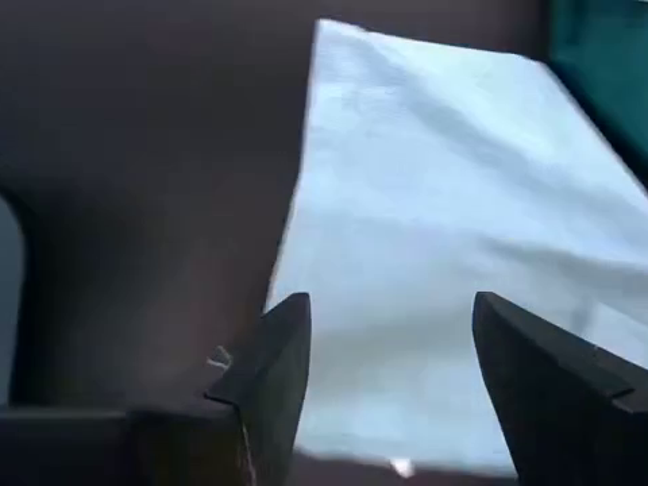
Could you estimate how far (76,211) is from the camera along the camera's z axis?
0.770ft

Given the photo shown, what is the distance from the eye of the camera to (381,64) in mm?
234

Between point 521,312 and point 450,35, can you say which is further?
point 450,35

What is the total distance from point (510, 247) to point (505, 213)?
0.061 ft

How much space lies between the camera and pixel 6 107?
238 millimetres

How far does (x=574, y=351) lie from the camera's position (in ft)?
0.232

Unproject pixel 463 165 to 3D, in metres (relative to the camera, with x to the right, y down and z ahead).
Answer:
(0.076, -0.042, 0.233)

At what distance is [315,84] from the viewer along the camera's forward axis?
9.28 inches

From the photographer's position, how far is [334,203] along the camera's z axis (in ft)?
0.767

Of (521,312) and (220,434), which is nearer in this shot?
(220,434)

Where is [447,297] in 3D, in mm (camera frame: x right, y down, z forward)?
(66, 29, 231)

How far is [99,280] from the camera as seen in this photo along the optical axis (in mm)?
233

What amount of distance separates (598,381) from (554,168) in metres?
0.201

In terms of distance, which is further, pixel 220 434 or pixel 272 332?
pixel 272 332

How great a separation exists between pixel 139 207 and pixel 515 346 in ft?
0.673

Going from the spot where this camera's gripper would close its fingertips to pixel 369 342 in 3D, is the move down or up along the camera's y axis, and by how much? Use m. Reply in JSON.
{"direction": "down", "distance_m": 0.034}

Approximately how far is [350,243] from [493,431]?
0.414ft

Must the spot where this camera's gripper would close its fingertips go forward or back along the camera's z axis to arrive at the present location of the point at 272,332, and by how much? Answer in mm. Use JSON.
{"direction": "back", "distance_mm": 25}

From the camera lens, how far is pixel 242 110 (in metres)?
0.236

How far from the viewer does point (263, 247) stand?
23.3cm

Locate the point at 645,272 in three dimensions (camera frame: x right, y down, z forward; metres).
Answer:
(0.179, 0.016, 0.229)

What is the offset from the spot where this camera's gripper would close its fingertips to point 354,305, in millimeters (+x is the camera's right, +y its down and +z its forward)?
(-4, 15, 124)

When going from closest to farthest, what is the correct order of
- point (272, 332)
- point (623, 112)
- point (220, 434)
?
1. point (220, 434)
2. point (272, 332)
3. point (623, 112)

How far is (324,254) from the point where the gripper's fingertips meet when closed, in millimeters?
127

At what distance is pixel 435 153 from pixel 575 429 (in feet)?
0.617

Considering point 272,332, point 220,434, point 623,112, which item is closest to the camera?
point 220,434
